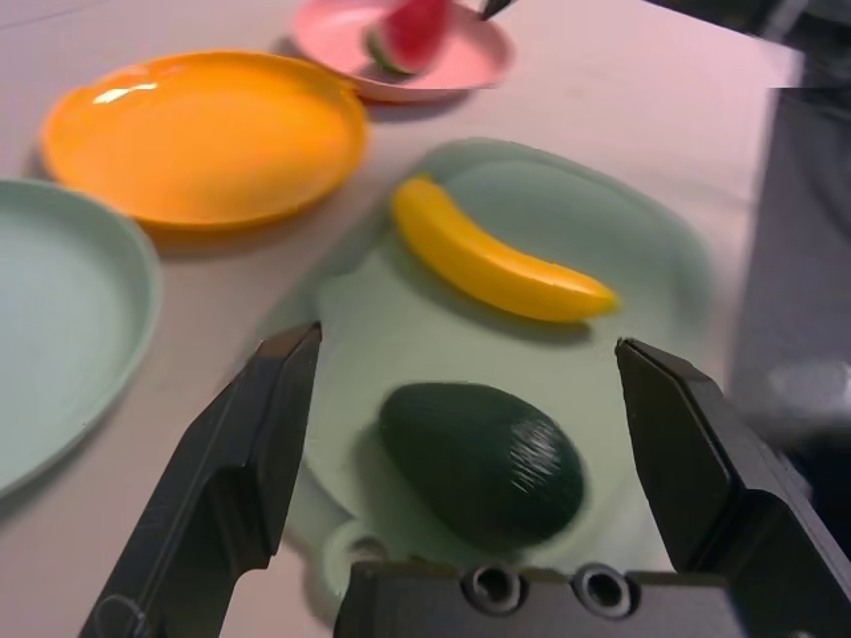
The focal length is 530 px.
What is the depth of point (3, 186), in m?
0.284
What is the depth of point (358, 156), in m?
0.355
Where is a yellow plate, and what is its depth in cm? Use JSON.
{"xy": [201, 133], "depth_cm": 36.8}
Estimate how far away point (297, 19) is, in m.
0.456
